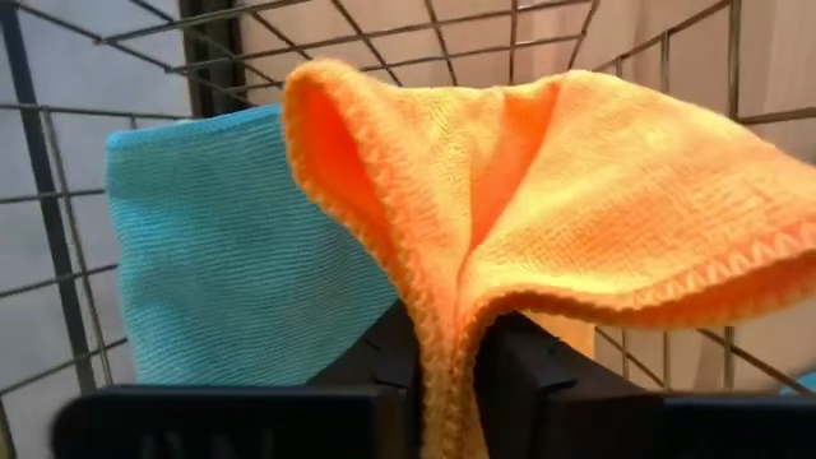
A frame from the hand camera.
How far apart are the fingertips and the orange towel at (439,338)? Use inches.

1.3 inches

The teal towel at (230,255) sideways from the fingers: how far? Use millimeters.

left: 73 millimeters

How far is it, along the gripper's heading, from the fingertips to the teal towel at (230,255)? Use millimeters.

34 millimeters

